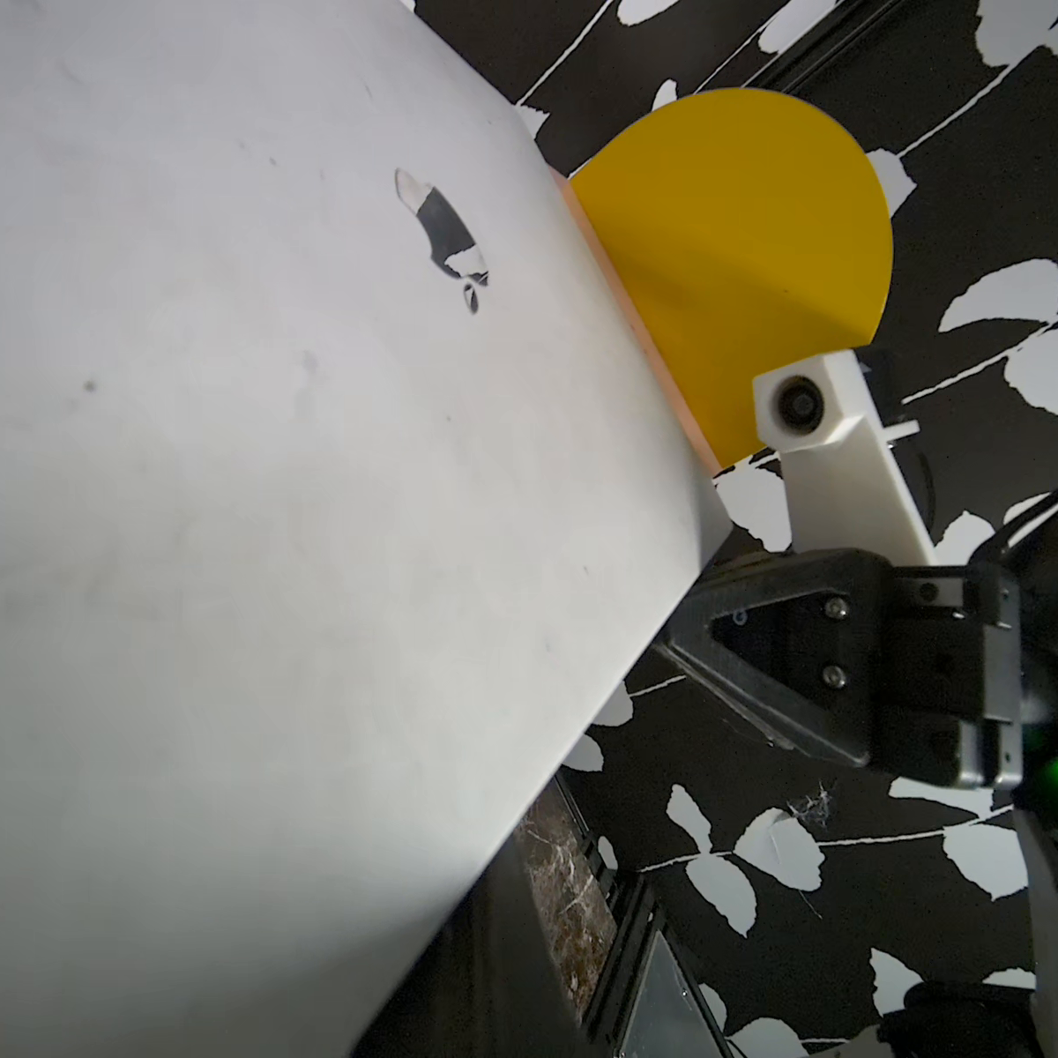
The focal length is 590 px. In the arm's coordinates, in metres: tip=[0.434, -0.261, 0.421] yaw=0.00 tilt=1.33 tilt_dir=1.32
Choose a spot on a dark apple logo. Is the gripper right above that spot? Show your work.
Dark apple logo: pixel (458, 258)
Spot straight below the gripper: (470, 849)
Error right in the picture ≈ -0.029 m
Error up in the picture ≈ 0.112 m
Picture right, in the arm's axes = (cos(yaw), sin(yaw)) = (cos(0.00), sin(0.00)) = (1.000, 0.000)
Picture up, in the arm's axes = (-sin(yaw), cos(yaw)) = (0.000, 1.000)
Move = error right × picture right + error up × picture up = -0.029 × (1.000, 0.000) + 0.112 × (0.000, 1.000) = (-0.029, 0.112) m
Goal = tip + move = (0.434, -0.261) + (-0.029, 0.112) = (0.405, -0.149) m
Length of the move = √((-0.029)² + 0.112²) = 0.116 m
Lined up (within 0.02 m)? 0.116 ≥ 0.02, so no
